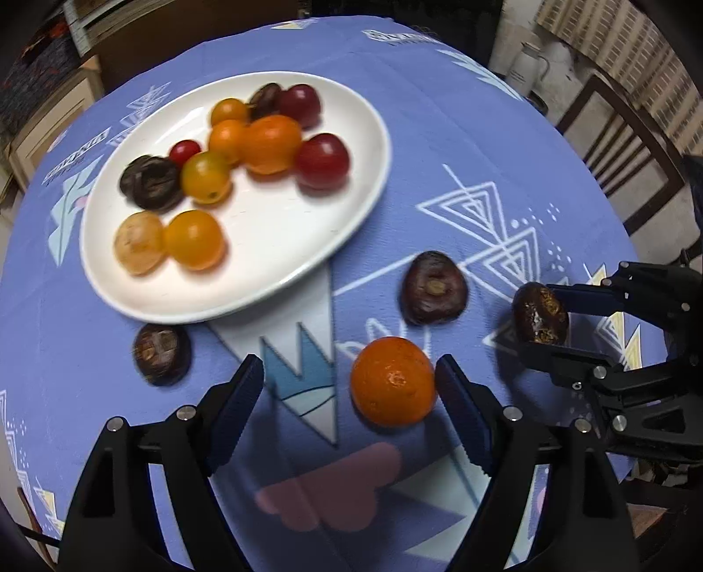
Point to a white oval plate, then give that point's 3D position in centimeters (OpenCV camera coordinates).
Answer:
(267,246), at (-5.0, -2.7, 16.3)

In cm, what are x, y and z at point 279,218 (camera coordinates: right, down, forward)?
(-4.5, -4.7, 17.0)

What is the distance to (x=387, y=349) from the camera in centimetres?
12.0

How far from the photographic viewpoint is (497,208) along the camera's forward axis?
0.192 meters

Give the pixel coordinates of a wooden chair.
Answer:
(615, 132)

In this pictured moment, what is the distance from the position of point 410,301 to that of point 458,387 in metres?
0.060

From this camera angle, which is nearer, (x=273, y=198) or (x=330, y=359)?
(x=330, y=359)

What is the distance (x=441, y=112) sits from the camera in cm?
23.2

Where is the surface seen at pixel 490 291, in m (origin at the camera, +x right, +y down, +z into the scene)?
(0.096, 0.001, 0.166)

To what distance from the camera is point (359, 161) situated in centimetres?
17.9

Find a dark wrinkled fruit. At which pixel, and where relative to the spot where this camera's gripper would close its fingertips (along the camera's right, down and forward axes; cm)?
(541, 317), offset (10.3, -2.0, -1.4)

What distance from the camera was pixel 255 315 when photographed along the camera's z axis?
6.11 inches

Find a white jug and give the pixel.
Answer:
[527, 66]

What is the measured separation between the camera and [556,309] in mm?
120

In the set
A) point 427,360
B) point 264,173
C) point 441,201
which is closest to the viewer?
point 427,360

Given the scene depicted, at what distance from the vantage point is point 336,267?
16.8cm

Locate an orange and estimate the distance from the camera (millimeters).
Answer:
[392, 381], 110 millimeters

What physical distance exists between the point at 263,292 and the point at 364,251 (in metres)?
0.075

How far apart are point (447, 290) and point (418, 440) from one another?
0.283ft

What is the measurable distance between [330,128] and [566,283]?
238 mm

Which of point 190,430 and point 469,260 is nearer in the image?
point 190,430

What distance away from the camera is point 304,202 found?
175 mm
